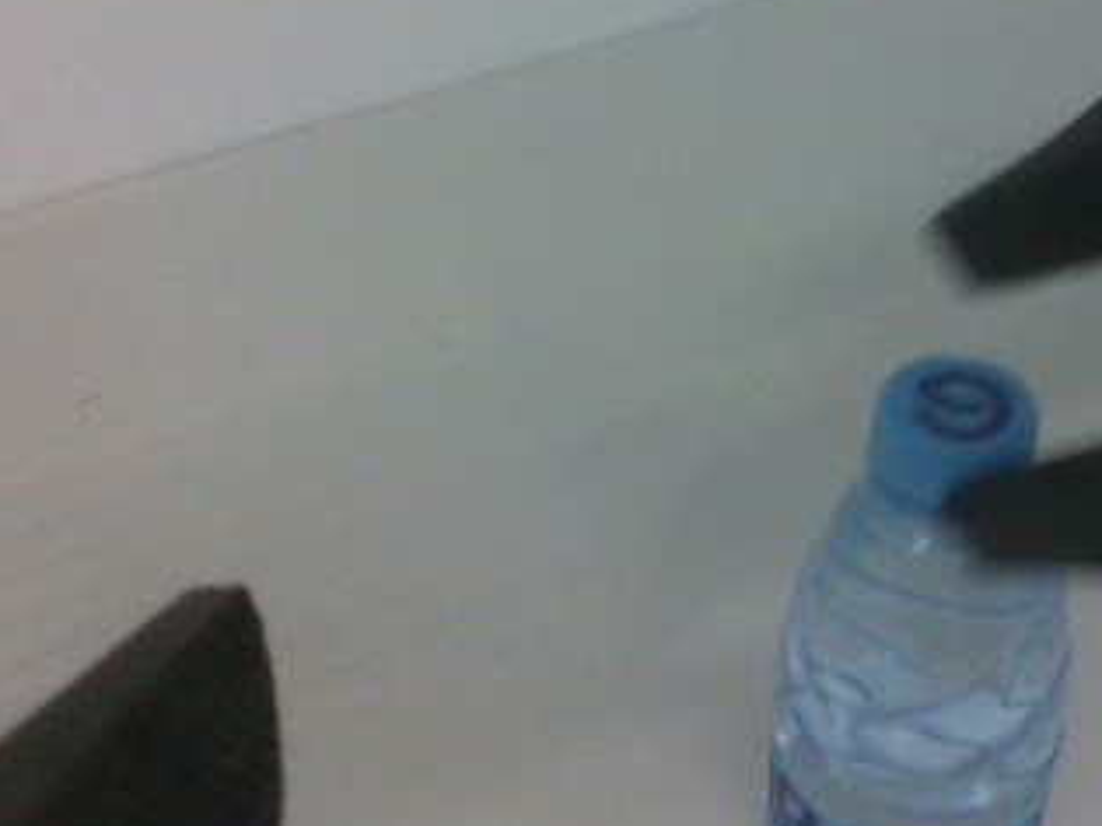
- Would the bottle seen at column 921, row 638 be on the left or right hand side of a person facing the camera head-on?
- left
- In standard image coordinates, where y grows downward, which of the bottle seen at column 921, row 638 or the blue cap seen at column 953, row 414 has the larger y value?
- the bottle
